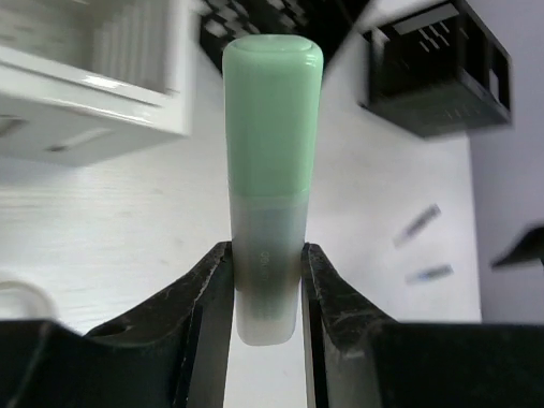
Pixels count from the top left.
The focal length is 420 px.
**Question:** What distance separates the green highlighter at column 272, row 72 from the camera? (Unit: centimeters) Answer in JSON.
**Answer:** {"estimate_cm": 9.5}

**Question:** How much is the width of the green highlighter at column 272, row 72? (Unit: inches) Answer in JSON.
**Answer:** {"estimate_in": 0.9}

